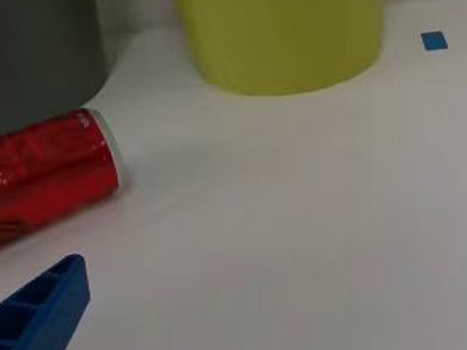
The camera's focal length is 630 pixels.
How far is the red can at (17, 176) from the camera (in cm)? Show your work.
Actual size ≈ 5.3 cm
Edges: (3, 137), (36, 228)
Size in pixels = √((36 − 3)² + (228 − 137)²) = 97 px
Distance from the camera = focal length × actual size ÷ size in pixels = 630 × 5.3 ÷ 97 = 34.4 cm
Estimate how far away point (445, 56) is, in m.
0.50
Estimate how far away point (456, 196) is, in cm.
33.8
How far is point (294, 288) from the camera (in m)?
0.29
